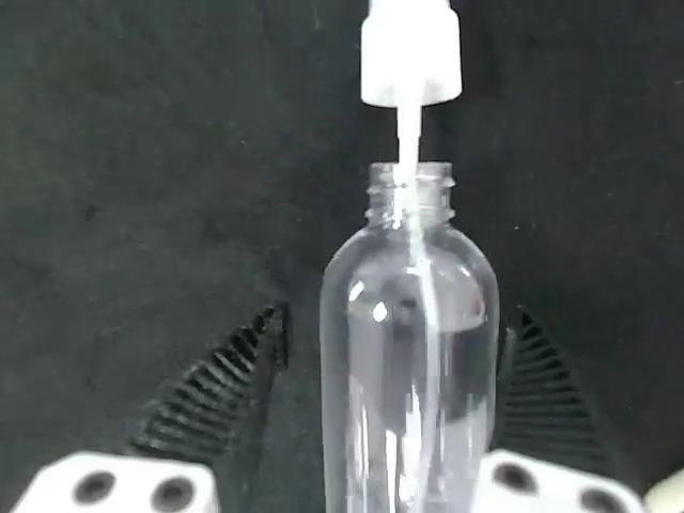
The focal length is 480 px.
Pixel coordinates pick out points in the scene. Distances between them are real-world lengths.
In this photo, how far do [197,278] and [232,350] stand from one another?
0.040 meters

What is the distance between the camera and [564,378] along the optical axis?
100 millimetres

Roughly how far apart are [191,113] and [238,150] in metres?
0.016

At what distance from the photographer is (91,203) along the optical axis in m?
0.141

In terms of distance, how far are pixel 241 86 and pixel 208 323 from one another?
6.8cm

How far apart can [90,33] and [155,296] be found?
75mm

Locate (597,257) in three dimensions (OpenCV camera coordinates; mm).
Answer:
(74, 2, 138)

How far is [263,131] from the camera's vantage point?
0.133 m

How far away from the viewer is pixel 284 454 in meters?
0.150

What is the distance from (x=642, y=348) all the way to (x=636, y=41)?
8.6 centimetres

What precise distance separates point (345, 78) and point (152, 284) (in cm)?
8.1

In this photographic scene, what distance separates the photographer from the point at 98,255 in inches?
5.64

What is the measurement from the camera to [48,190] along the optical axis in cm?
14.1

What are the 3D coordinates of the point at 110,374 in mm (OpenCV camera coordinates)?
(-69, 38, 150)

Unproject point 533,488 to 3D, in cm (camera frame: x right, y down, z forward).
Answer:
(3.0, 3.6, 7.4)

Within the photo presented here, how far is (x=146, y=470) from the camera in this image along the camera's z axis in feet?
0.257

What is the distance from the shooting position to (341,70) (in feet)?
0.427

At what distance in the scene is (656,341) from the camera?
0.465ft
